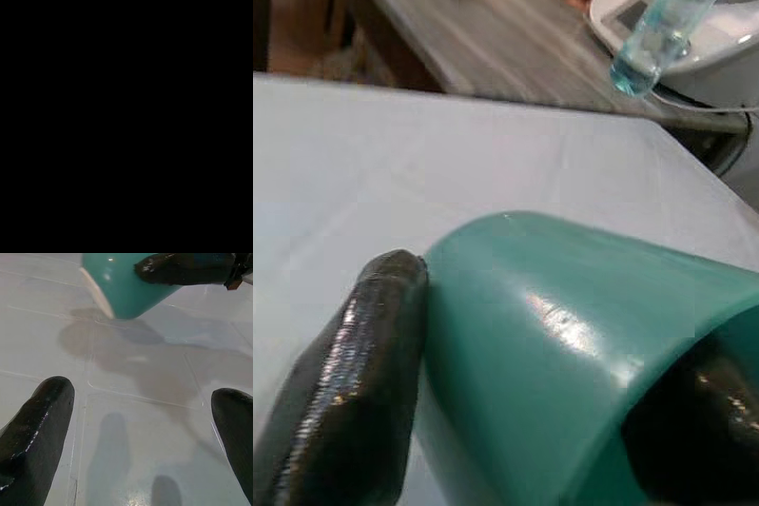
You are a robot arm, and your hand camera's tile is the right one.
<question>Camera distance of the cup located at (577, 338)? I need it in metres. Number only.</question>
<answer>0.065</answer>
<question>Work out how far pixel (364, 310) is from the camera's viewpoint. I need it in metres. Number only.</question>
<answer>0.068</answer>
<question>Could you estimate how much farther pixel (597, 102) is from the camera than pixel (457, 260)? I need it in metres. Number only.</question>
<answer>0.418</answer>
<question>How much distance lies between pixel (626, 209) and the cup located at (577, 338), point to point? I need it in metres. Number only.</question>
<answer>0.311</answer>
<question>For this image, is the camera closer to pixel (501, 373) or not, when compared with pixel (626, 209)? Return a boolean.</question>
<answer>true</answer>
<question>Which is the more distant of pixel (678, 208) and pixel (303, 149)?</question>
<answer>pixel (678, 208)</answer>
